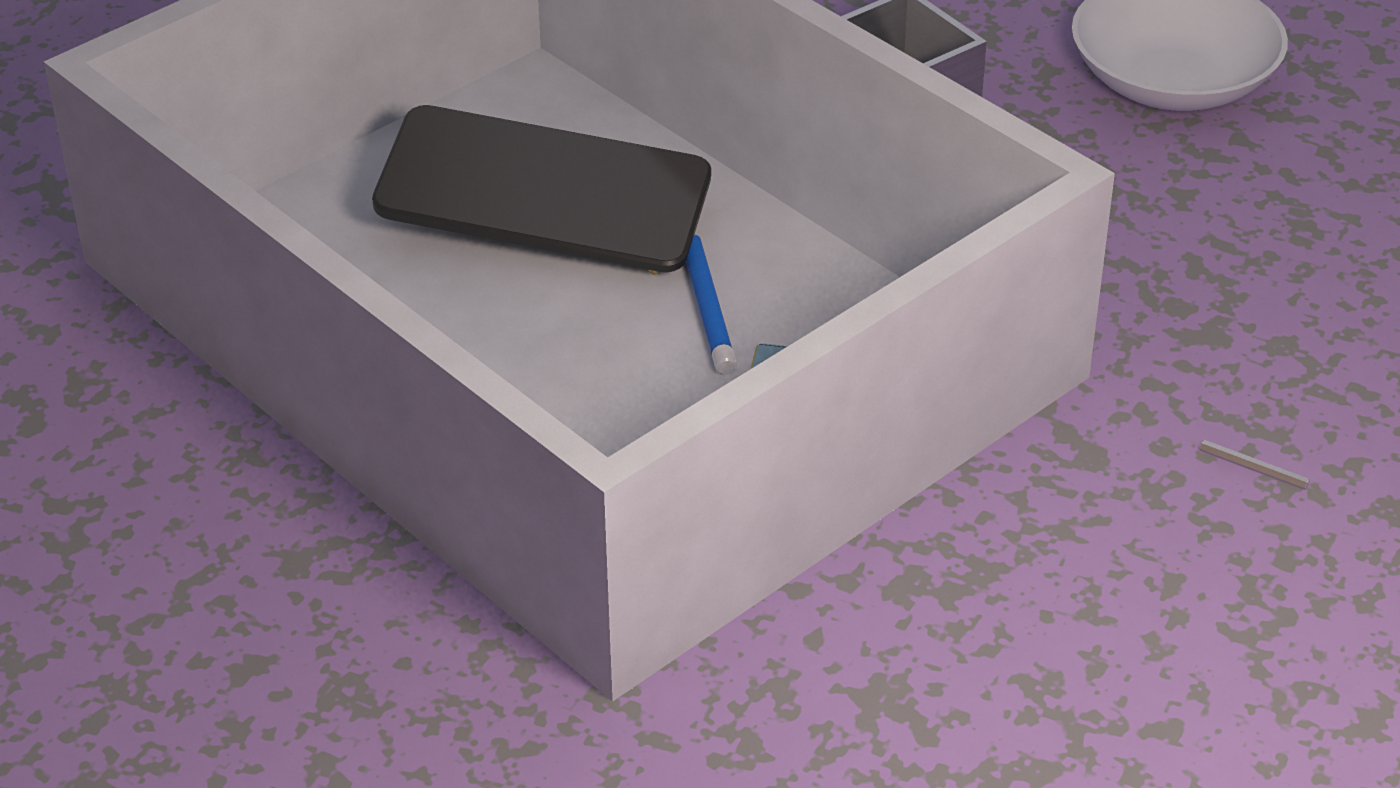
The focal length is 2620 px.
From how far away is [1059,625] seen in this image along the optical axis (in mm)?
1119

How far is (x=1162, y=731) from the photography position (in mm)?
1074

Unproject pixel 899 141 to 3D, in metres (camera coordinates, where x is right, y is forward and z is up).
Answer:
(0.095, 1.242, 0.120)

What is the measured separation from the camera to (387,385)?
3.641 ft

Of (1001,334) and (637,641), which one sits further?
(1001,334)

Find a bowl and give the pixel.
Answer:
(1180, 49)

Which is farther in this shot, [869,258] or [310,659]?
[869,258]

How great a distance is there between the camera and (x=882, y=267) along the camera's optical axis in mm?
1297

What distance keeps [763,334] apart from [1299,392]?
0.254 meters

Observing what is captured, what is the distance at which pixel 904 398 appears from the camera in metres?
1.130

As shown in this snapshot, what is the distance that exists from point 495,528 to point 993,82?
466 mm

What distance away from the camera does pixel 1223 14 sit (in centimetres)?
143.8

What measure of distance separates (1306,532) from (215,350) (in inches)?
20.05

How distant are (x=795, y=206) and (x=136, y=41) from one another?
33.6cm

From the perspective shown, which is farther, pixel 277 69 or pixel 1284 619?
pixel 277 69

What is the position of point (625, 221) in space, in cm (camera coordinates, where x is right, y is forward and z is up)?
(-3.7, 129.4, 8.5)

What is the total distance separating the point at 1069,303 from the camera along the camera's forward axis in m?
1.190

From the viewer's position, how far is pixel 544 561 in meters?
1.075
